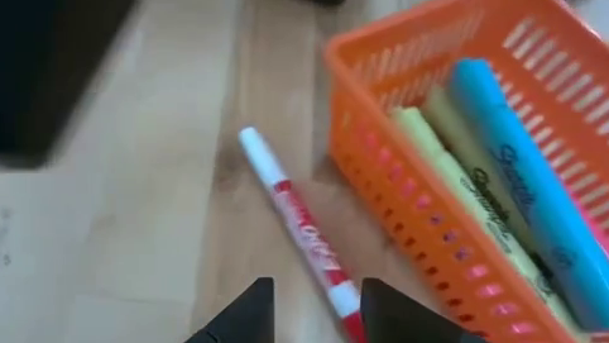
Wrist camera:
I need to point straight at the orange bin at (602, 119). How much left/right, how much up/down in inches? Roughly is fine. Return JSON. Count right and up as positive.
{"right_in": 5, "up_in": 1}
From the fingertips, how far forward (along the gripper axis) is the red marker at (319, 255) in inches? Roughly is fine. Return JSON.
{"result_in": 2}
Sighting down the gripper, is the red marker at (319, 255) within 1 in of that line? Return JSON.
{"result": true}
